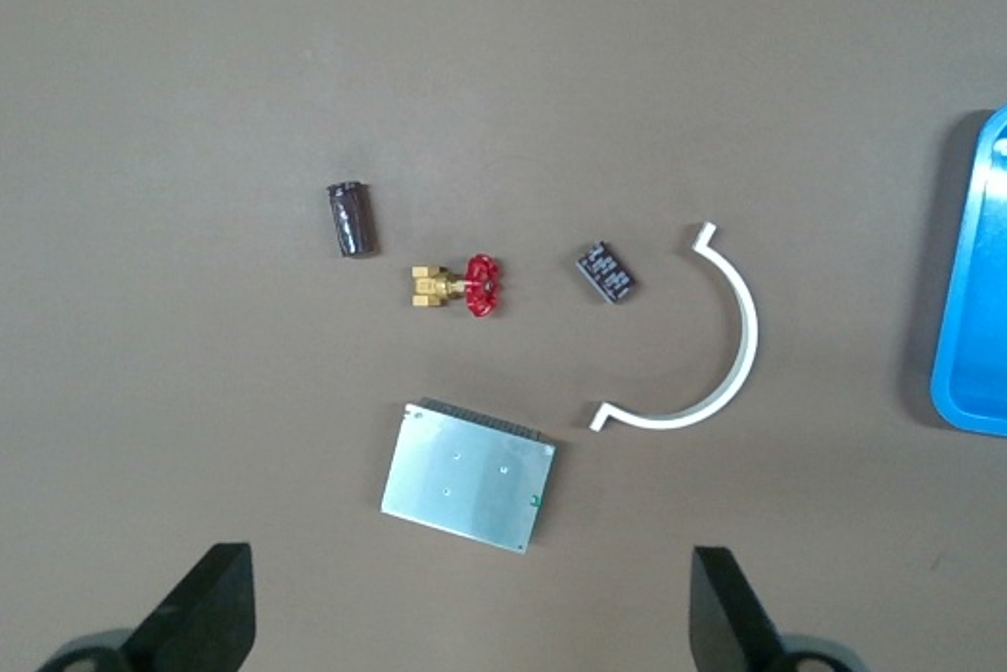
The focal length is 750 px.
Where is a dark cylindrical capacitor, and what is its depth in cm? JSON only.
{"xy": [350, 217], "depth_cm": 62.9}
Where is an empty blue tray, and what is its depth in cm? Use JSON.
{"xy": [973, 336], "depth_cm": 61.5}
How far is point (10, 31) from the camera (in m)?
0.666
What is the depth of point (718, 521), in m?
0.649
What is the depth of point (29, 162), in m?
0.675
